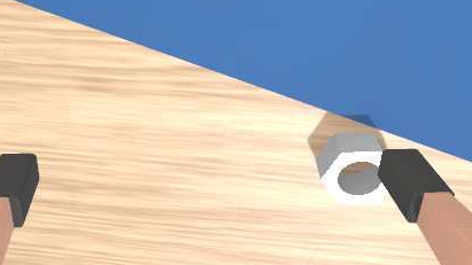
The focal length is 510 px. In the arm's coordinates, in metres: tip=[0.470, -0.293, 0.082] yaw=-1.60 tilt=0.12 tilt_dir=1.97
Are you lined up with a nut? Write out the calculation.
Nut: at (354, 182)
Going straight down, the gripper lands at: (214, 20)
Offset right in the image ≈ 0.059 m
Offset up in the image ≈ -0.067 m
Image right, in the arm's axes = (cos(yaw), sin(yaw)) = (cos(-1.60), sin(-1.60)) = (-0.029, -1.000)
Image up, in the arm's axes = (-sin(yaw), cos(yaw)) = (1.000, -0.029)
Move = offset right × image right + offset up × image up = 0.059 × (-0.029, -1.000) + (-0.067) × (1.000, -0.029) = (-0.069, -0.057) m
Goal = tip + move = (0.470, -0.293) + (-0.069, -0.057) = (0.401, -0.350) m
Distance to move = √((-0.069)² + (-0.057)²) = 0.089 m
Lined up (within 0.02 m)? 0.089 ≥ 0.02, so no
